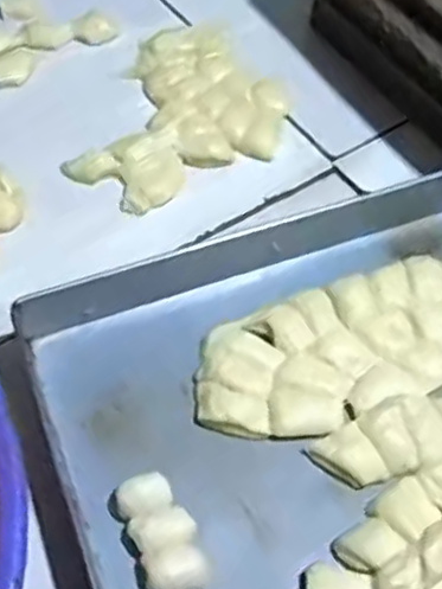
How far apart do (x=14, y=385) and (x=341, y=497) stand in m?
0.264

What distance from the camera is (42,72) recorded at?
846mm

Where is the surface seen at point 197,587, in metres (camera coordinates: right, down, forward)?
(-0.016, 0.195, 0.526)

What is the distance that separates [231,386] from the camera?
2.001 ft

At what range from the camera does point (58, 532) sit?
21.65 inches

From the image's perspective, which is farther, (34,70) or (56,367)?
(34,70)

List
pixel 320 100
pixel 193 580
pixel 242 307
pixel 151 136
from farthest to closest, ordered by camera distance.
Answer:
pixel 320 100 > pixel 151 136 > pixel 242 307 > pixel 193 580

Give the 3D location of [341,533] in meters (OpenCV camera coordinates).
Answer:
(0.085, 0.168, 0.559)

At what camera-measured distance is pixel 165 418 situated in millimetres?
605

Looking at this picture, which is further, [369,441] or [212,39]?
[212,39]

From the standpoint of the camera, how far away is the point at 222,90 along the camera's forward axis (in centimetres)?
80.1

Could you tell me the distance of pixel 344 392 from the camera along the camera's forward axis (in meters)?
0.619

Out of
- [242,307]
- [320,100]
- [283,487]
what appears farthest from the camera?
[320,100]

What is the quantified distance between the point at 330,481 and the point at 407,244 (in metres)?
0.240

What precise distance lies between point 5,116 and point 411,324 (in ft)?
1.601

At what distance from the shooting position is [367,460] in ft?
1.927

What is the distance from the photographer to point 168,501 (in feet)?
1.799

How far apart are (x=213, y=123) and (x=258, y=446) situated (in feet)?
1.129

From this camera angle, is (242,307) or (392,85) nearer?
(242,307)

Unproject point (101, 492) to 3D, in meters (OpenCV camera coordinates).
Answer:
(-0.088, 0.145, 0.572)

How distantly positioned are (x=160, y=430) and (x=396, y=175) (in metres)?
0.355

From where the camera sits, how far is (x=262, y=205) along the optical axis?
2.451 ft

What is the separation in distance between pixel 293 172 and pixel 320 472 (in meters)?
0.316
